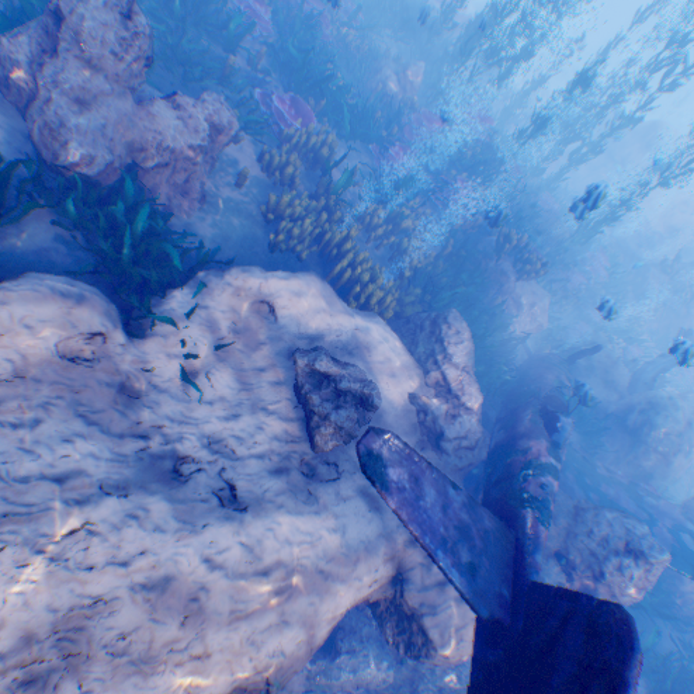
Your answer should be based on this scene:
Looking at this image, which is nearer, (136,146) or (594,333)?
(136,146)

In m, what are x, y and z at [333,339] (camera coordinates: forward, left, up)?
(7.60, 0.22, 0.11)

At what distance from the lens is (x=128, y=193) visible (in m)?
6.61

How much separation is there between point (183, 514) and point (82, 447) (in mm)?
1228

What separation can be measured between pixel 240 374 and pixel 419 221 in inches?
301

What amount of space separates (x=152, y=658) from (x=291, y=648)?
1523 millimetres

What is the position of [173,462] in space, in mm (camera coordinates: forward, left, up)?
(5163, 2010, -1356)

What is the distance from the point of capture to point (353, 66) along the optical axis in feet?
51.4

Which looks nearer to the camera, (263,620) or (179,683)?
(179,683)

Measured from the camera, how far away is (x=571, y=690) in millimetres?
3529

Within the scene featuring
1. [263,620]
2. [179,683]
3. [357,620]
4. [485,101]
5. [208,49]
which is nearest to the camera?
[179,683]

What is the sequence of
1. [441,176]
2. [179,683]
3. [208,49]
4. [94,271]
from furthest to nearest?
[441,176] > [208,49] > [94,271] > [179,683]

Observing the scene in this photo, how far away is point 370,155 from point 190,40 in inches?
205

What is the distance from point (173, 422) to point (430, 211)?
34.0 ft

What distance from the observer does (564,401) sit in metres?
9.64

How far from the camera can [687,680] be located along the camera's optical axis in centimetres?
878

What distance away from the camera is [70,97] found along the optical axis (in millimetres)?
6116

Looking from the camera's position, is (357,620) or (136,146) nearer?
(136,146)

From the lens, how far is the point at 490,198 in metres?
14.3

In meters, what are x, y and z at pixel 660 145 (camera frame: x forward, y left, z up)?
(26.34, -18.05, 11.50)

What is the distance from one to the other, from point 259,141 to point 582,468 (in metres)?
10.6

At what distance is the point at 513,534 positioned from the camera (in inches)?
229

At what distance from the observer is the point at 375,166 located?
43.2ft
